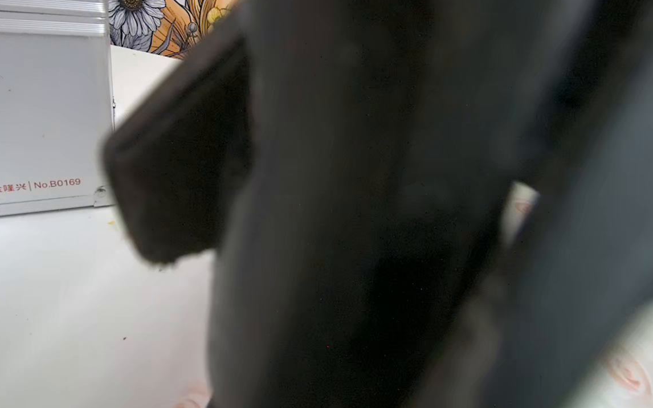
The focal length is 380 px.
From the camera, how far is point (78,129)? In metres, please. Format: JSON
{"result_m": 0.220}
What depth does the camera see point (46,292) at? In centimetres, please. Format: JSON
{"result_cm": 19.5}
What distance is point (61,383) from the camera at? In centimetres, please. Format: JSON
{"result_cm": 16.4}
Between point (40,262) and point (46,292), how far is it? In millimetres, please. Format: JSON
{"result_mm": 24}
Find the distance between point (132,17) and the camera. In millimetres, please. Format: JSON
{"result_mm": 609}
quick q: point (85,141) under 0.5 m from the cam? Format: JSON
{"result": true}
